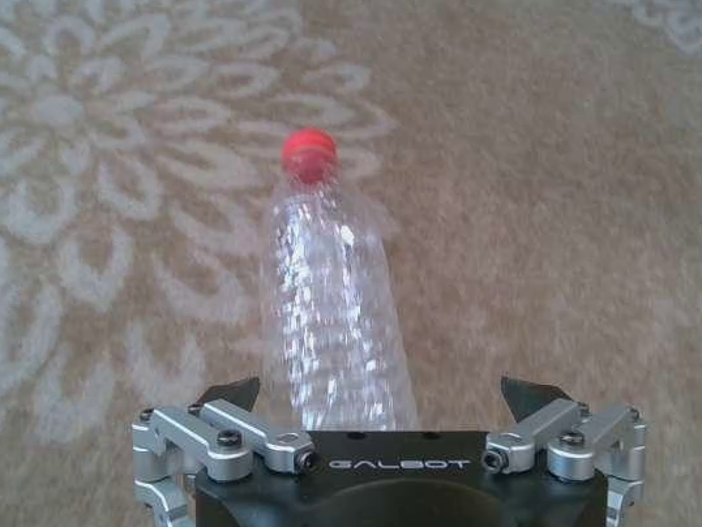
**Question:** Tell me if pixel (55, 355) is farther away than pixel (52, 505).
**Answer:** Yes

**Question:** Depth of pixel (76, 274) from the viewer in metres? Roughly is fine. Reply in plain English.
**Answer:** The camera is separated from pixel (76, 274) by 0.27 m.

**Question:** Give the depth of pixel (238, 371) relative to the camera. Measure in metres. Roughly is fine. Reply in plain English.
**Answer:** Pixel (238, 371) has a depth from the camera of 0.25 m.

